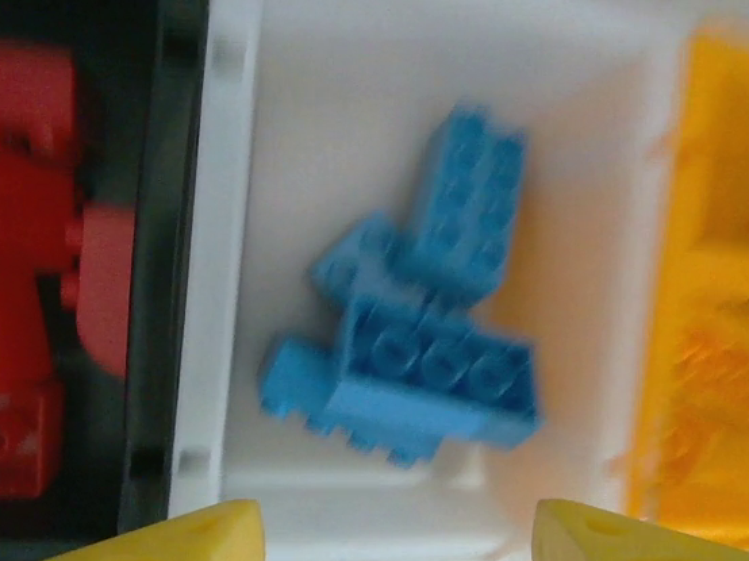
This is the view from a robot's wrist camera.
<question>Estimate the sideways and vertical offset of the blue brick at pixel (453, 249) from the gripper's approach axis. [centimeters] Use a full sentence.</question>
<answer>It's 1.8 cm right and 2.1 cm up in the gripper's frame.</answer>
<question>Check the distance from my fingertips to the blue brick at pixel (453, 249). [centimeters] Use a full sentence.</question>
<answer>Right now, the blue brick at pixel (453, 249) is 9.7 cm from the gripper tips.</answer>
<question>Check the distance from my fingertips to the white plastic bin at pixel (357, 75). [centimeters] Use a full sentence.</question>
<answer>Right now, the white plastic bin at pixel (357, 75) is 14.8 cm from the gripper tips.</answer>
